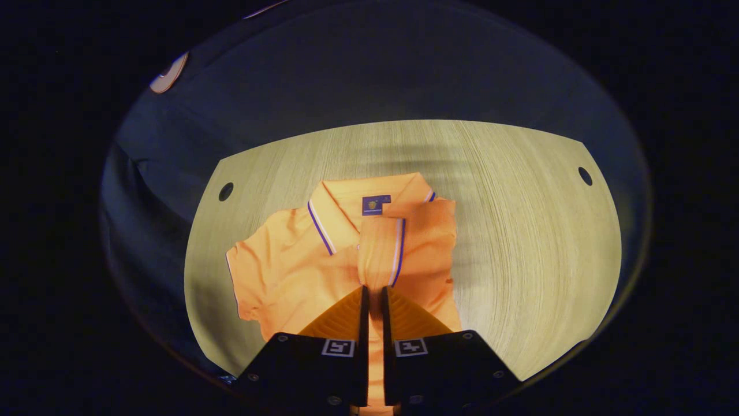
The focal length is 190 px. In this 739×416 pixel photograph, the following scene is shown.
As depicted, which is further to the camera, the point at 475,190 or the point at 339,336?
the point at 475,190

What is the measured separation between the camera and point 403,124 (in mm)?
341

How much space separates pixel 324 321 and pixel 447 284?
164 mm

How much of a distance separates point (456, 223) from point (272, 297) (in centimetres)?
30.2

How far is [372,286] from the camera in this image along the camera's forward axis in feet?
0.489

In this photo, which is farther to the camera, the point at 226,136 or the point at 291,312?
the point at 226,136

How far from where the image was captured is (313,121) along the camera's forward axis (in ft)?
1.129

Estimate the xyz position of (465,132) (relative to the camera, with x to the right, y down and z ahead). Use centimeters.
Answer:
(19.4, -18.4, 30.8)

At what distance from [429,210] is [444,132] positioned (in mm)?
207

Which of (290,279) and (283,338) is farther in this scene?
(290,279)

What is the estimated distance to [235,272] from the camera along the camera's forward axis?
254 mm

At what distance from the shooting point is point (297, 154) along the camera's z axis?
0.355 m

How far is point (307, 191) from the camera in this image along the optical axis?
30.4 cm

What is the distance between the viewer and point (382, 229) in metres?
0.171

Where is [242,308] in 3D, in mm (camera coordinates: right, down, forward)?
(-223, 190, 225)

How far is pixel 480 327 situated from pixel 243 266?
1.250 feet

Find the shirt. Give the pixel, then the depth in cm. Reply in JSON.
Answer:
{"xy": [301, 266], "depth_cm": 23.7}

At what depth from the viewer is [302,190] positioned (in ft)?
1.006
